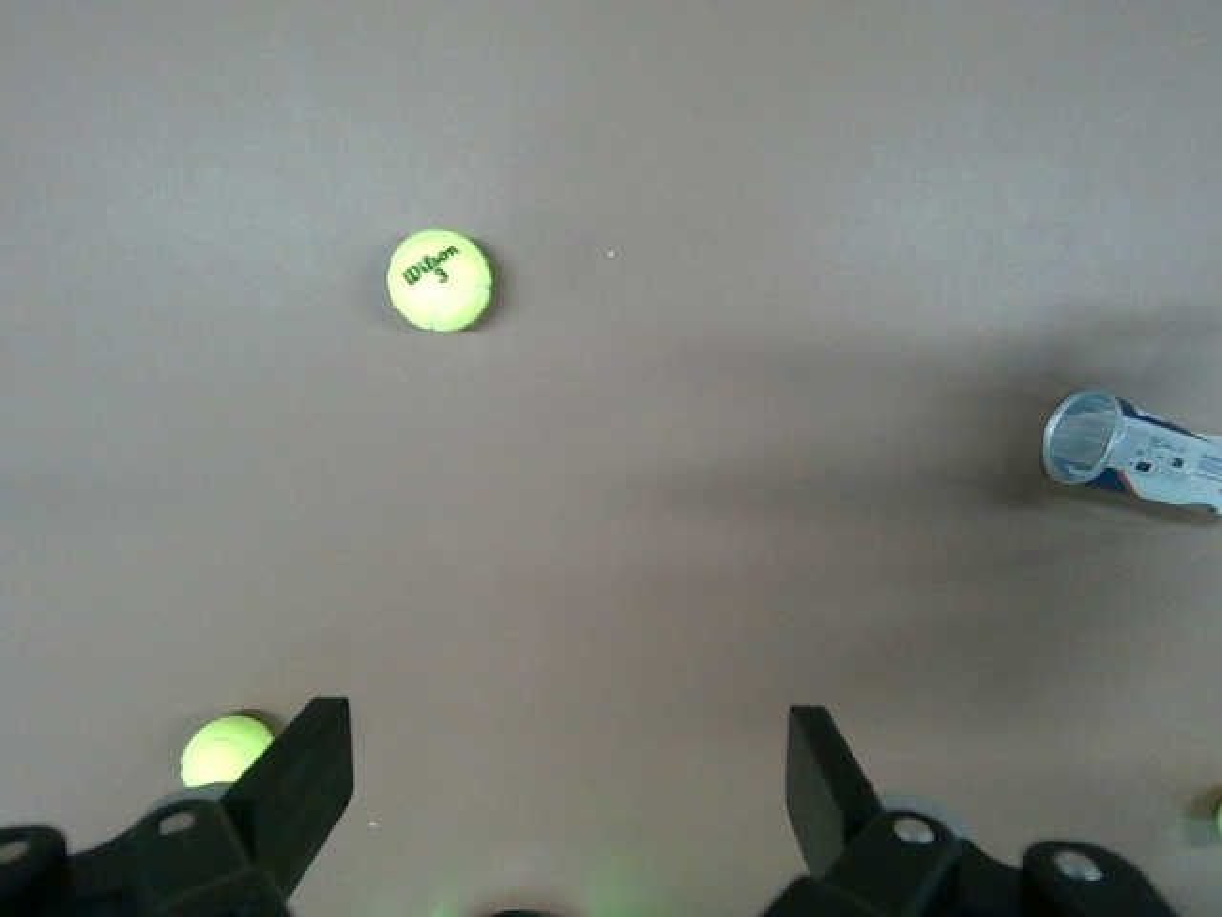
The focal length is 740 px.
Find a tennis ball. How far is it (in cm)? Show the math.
Location: (440, 277)
Endpoints: (388, 280), (489, 280)
Apparent size = 489 - 388 = 101 px
True size ~ 6.7 cm
Distance = focal length * true size / apparent size = 740 * 6.7 / 101 = 49.1 cm
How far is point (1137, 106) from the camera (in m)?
0.545
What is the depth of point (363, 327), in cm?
54.8
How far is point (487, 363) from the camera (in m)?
0.560
